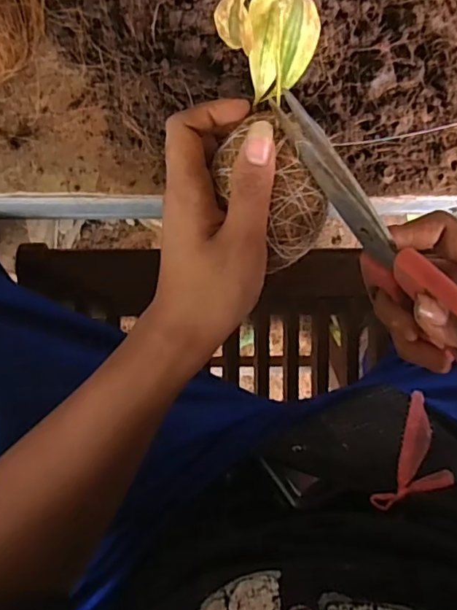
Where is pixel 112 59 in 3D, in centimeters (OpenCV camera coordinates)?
(-8.8, -18.7, 38.8)

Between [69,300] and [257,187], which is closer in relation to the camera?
[257,187]

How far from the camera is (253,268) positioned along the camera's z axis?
291 millimetres

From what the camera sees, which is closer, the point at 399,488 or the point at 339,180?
the point at 339,180

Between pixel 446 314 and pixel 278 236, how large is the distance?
9.4cm

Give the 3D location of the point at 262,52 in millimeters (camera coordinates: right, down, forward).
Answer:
(19, -144, 295)

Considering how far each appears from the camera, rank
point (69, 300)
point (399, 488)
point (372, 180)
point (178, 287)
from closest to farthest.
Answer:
point (178, 287)
point (399, 488)
point (372, 180)
point (69, 300)

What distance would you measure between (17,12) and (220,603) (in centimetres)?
37.9

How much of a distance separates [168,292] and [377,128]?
21.7 centimetres

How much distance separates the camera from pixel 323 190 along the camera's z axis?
291 millimetres

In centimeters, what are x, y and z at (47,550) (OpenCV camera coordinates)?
(-10.2, 13.6, 31.7)

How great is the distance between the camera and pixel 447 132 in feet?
1.374

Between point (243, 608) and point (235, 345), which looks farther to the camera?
point (235, 345)

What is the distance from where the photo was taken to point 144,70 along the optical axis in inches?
14.96

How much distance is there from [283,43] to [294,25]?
0.046ft

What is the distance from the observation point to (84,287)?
562 millimetres

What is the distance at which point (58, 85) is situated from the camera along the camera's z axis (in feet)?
1.275

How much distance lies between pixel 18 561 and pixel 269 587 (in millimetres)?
141

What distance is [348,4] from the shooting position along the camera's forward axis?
0.387m

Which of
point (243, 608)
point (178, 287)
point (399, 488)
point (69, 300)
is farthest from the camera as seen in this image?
point (69, 300)

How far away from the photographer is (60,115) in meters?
0.390

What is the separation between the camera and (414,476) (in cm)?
36.7

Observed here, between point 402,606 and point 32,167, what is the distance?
1.169 ft
